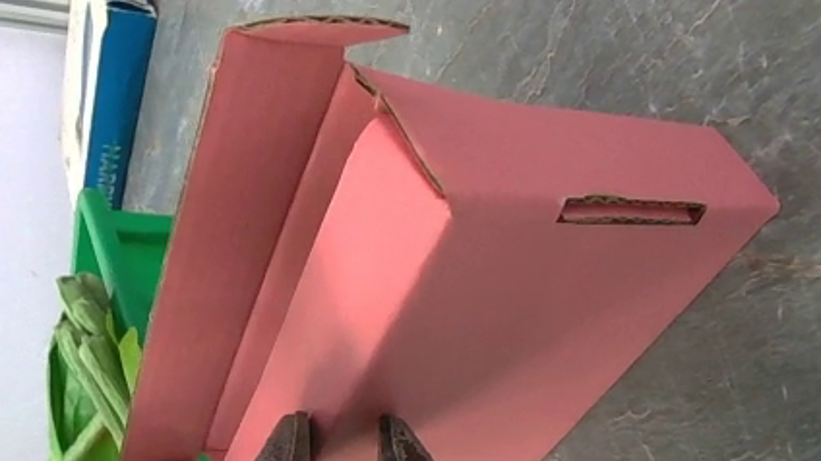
Check the distance from my fingertips to the paper box at column 516, row 287. [centimetres] Answer in a sentence. -> That's about 4.5 centimetres.
